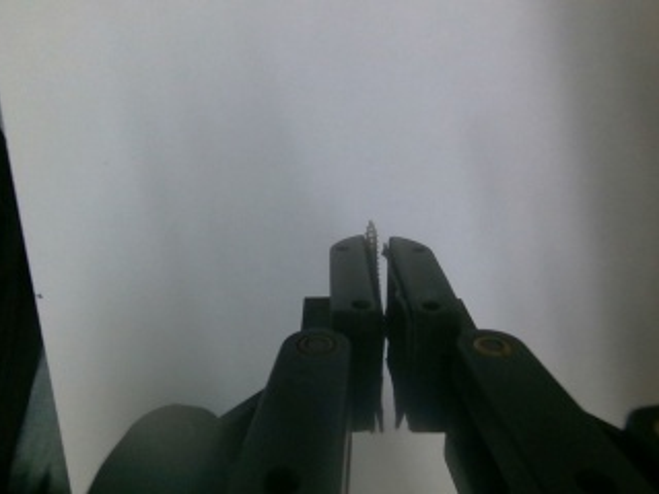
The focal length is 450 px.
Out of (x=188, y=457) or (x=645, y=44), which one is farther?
(x=645, y=44)

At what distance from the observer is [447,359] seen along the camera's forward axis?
77 millimetres

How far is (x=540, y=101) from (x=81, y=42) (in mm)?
194

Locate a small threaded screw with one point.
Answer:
[371, 231]

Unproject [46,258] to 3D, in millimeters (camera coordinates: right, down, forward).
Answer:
(-126, 5, 200)

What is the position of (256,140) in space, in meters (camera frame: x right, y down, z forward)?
(-0.031, -0.045, 0.189)

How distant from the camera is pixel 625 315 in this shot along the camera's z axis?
0.597 feet

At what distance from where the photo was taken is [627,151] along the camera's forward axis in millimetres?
178

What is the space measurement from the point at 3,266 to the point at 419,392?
28.7 cm

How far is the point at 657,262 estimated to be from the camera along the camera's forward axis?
0.179m

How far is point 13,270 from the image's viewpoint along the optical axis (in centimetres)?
27.3

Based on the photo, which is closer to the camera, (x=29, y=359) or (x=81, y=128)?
(x=81, y=128)

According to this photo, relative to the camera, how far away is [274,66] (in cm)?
18.6

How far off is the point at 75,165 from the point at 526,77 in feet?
0.637

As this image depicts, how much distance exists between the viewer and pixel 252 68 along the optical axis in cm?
18.7

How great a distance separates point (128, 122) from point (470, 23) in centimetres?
14.9

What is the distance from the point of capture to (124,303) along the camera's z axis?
19.9 centimetres

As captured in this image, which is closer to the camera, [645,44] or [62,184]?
[645,44]
